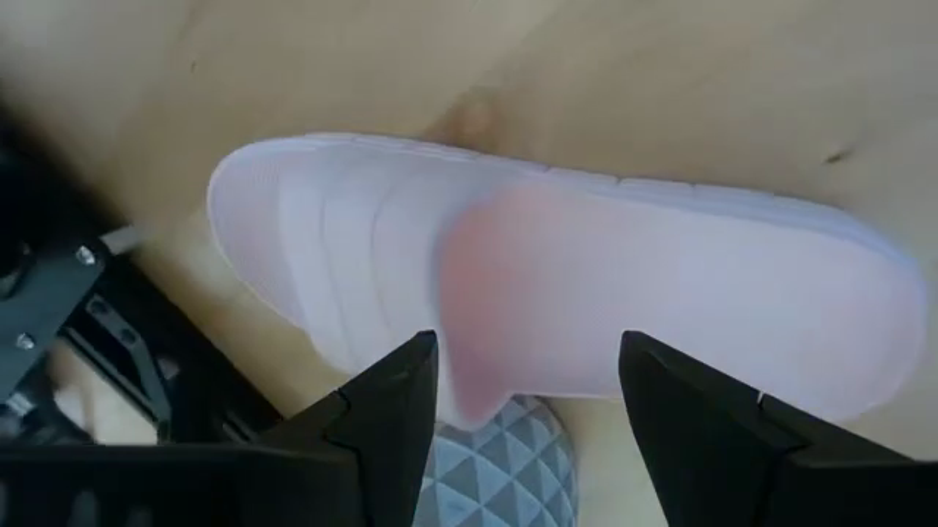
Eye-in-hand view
<question>Should the end effector go left or right so it's aligned with the pink slide seen at [815, 309]?</question>
<answer>right</answer>
<question>Still short of the pink slide seen at [815, 309] after the jaws advance 2 centimetres straight ahead?</question>
<answer>yes</answer>
